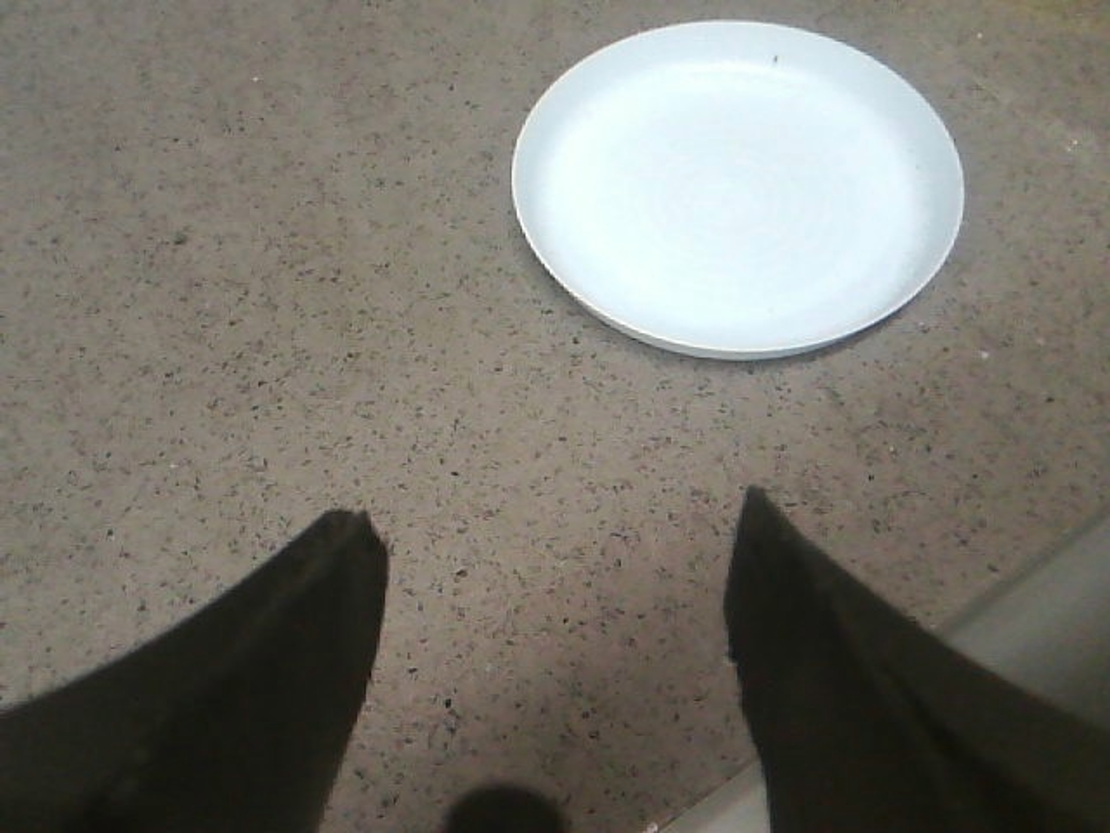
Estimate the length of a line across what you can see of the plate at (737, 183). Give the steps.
True span ≈ 18.2 cm
Edges: (512, 190), (963, 190)
Span in the image = 963 − 512 = 451 px
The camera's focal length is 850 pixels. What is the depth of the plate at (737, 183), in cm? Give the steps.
Depth = focal length × true span ÷ span in the image = 850 × 18.2 ÷ 451 = 34.3 cm
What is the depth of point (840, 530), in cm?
29.2
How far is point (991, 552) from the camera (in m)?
0.28
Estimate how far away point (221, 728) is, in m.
0.07
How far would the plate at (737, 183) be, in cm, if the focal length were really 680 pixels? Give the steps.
Depth = focal length × true span ÷ span in the image = 680 × 18.2 ÷ 451 = 27.4 cm
